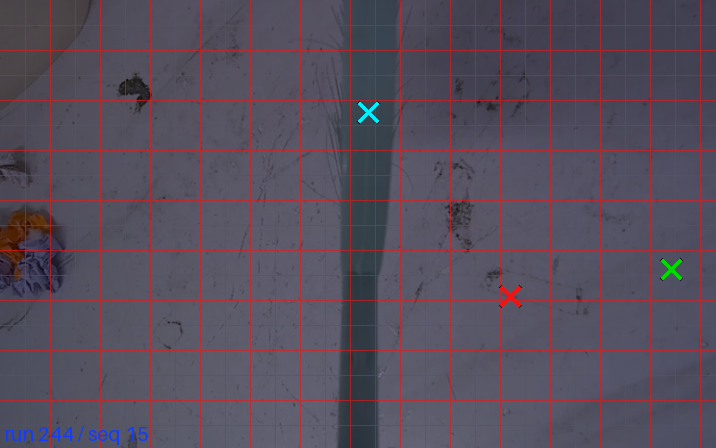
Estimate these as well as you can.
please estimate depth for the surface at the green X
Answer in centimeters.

about 22.4cm

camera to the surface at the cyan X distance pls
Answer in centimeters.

about 8.7cm

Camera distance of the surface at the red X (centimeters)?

about 24.8cm

